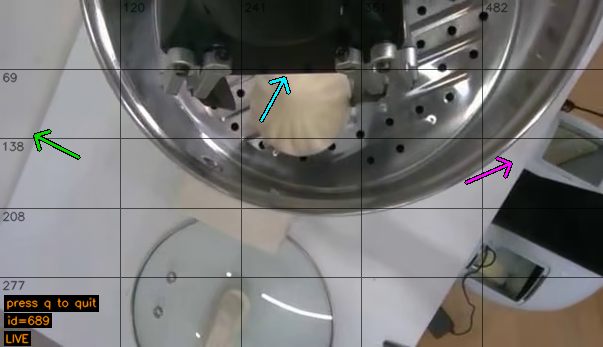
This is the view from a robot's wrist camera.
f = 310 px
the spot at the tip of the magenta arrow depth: 37.8 centimeters.
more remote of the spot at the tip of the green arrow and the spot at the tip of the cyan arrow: The spot at the tip of the green arrow.
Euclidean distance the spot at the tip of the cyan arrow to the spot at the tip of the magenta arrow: 31.5 centimeters.
